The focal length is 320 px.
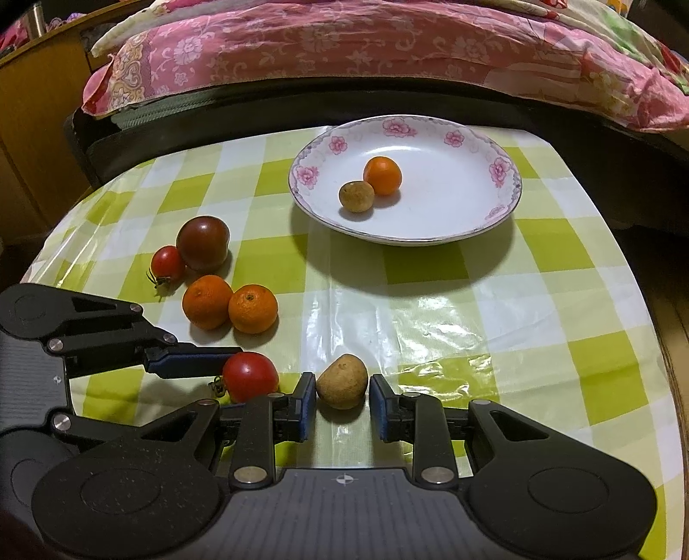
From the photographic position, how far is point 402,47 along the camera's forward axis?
0.835 feet

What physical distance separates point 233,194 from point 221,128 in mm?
129

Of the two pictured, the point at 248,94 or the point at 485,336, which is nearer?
the point at 485,336

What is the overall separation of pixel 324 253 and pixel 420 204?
0.280 feet

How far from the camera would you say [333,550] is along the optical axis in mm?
36

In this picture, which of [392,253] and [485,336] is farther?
[392,253]

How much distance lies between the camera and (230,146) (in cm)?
32.6

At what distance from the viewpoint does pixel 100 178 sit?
37.3cm

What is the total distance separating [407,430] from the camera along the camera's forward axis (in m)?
0.10

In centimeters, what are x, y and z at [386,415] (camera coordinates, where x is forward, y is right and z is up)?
(10.4, 1.3, -3.8)

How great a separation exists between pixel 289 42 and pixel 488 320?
1.104ft

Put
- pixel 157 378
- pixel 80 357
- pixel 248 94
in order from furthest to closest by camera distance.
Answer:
pixel 248 94 → pixel 157 378 → pixel 80 357

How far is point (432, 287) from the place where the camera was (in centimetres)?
20.1

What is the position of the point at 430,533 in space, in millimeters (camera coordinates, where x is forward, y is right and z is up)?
(38, 13, -35)

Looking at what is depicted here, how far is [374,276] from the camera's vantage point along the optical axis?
0.693 feet

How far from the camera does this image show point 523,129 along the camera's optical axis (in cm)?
29.8

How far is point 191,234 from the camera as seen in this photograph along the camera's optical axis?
20.4 centimetres

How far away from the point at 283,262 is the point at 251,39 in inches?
10.69

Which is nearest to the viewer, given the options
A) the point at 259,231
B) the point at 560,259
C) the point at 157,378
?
the point at 157,378

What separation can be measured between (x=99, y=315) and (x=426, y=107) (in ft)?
1.16

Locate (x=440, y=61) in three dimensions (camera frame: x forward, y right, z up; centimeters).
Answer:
(26.0, 10.0, 26.0)

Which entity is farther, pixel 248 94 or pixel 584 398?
pixel 248 94

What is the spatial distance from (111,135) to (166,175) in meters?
0.16
